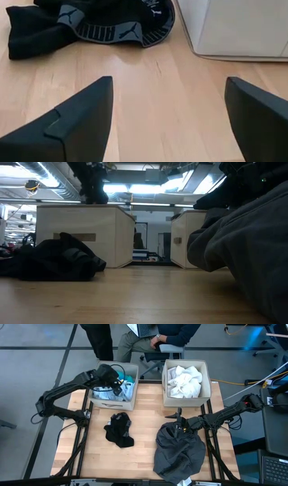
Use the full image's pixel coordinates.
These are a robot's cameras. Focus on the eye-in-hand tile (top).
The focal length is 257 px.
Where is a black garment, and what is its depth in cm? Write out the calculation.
Location: (88, 15)
Endpoints: (10, 18), (171, 3)
Span in pixels = √((171 - 10)² + (18 - 3)²) = 162 px
Physical span ≈ 24.1 cm
Distance = focal length · physical span / span in pixels = 257 · 24.1 / 162 = 38.2 cm
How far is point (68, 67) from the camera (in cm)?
33.6
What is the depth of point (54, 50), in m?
0.357
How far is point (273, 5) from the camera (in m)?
0.338
